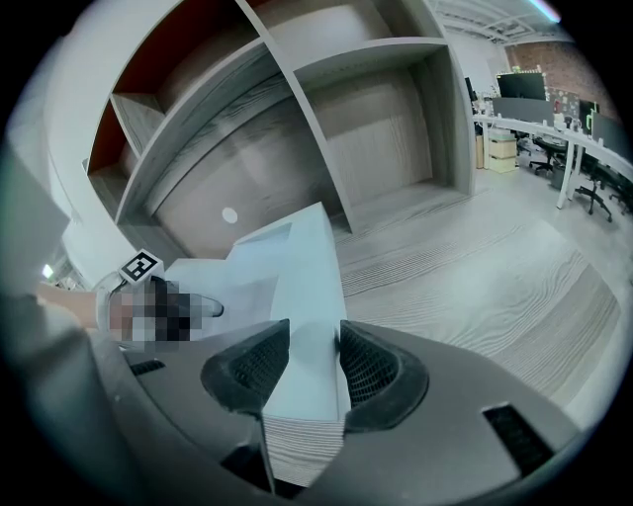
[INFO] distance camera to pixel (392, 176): 0.319 metres
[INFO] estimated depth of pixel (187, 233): 0.420 metres
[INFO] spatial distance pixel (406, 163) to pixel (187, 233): 0.691 metres
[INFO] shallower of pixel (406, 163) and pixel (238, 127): pixel (238, 127)
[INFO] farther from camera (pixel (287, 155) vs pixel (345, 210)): pixel (287, 155)
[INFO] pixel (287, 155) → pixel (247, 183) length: 0.120 metres
